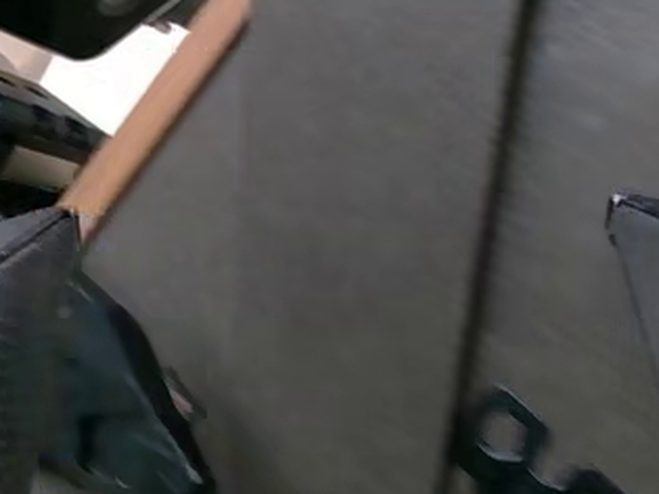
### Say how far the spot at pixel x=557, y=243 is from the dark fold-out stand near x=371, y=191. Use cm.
2.6 cm

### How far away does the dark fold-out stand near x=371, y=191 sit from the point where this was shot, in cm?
12.0 cm

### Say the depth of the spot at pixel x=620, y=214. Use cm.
10.8 cm

